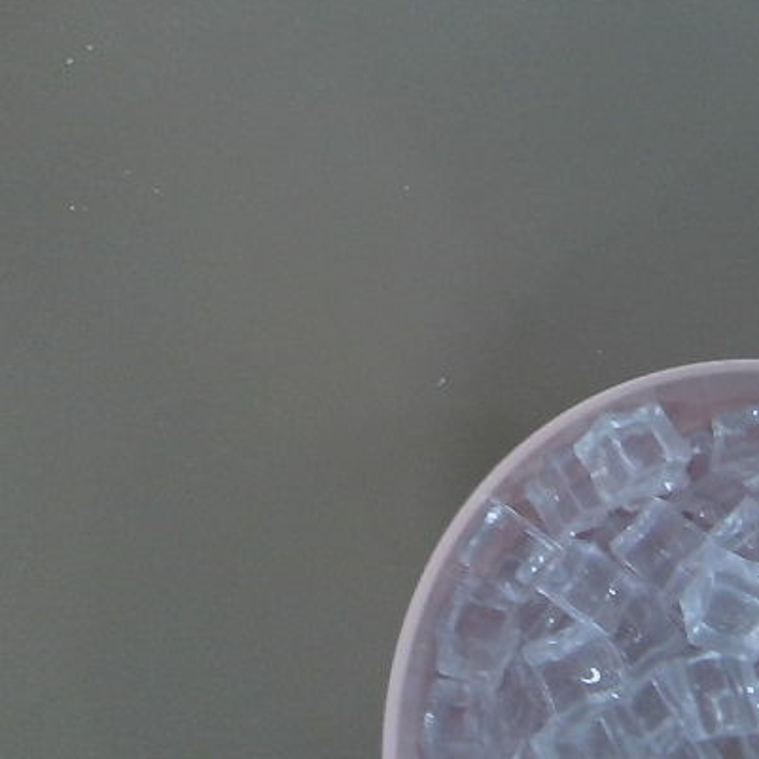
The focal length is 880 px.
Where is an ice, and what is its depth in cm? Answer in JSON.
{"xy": [733, 606], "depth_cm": 26.0}
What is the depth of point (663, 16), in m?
0.368
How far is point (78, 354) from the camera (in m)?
0.334
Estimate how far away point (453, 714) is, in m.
0.253
